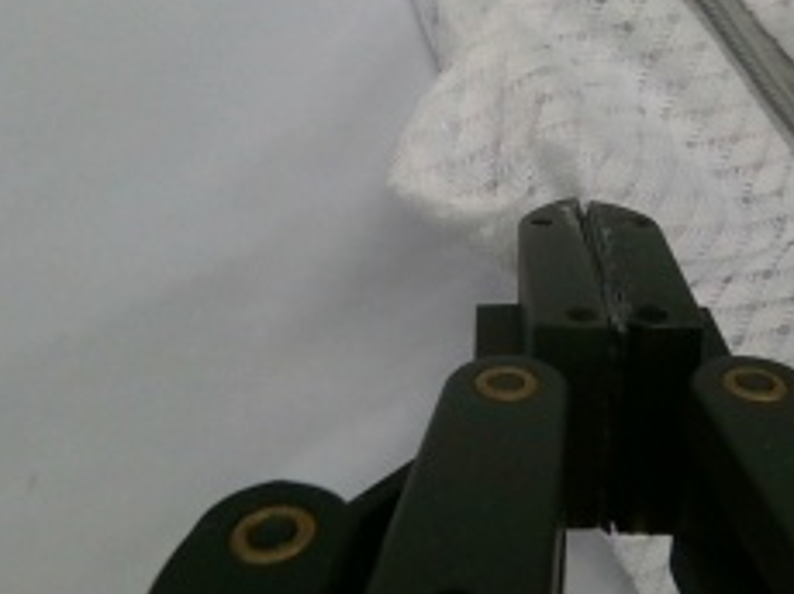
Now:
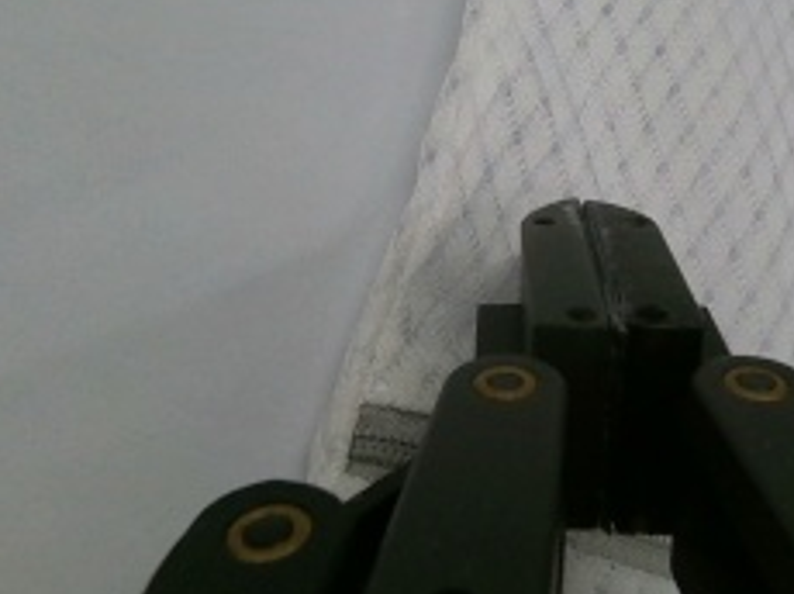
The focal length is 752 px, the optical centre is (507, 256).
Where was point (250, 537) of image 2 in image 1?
on the gripper
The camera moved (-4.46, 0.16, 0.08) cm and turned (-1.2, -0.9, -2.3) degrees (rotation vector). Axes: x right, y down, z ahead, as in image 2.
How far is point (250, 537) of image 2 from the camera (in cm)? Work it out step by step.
Match in image 1: it moves with the camera, so can't triangulate
Depth by eye ≈ 5.8 cm
